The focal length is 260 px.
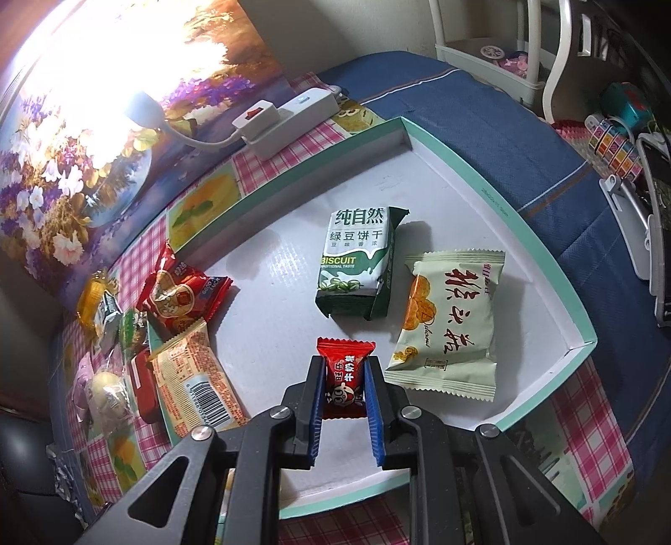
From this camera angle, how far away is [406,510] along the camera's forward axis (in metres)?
0.118

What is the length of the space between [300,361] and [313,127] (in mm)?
256

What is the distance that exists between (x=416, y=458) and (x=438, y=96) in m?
0.345

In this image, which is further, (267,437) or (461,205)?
(461,205)

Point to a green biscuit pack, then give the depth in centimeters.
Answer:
[356,261], 15.2 centimeters

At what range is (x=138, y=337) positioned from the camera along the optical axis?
20.7 centimetres

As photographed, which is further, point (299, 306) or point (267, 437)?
point (299, 306)

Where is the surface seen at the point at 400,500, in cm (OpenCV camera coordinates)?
(3.9, 13.0, 12.2)

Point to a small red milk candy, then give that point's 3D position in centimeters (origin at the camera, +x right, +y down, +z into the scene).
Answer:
[343, 373], at (0.1, 3.6, 11.4)

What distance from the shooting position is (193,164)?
27.5 cm

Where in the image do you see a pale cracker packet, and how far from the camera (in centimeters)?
(451,328), 13.1 centimeters

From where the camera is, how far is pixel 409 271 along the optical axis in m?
0.168

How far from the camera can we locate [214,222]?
7.95 inches

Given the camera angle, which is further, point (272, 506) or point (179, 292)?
point (179, 292)

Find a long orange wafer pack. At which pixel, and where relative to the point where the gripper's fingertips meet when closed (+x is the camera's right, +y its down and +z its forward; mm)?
(195, 377), offset (-101, 21, 22)

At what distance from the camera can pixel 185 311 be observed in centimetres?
18.5

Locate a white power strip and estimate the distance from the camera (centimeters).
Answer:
(288, 115), 23.3 centimeters

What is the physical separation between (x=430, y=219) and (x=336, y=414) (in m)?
0.147

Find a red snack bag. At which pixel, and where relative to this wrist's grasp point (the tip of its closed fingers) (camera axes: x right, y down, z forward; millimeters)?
[180,293], offset (-130, -38, 50)

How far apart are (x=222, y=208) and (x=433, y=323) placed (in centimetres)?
24.1

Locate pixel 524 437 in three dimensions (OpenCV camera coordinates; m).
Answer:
(0.117, 0.091, 0.113)

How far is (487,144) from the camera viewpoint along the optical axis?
0.187m

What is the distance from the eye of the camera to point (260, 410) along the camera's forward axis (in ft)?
0.539
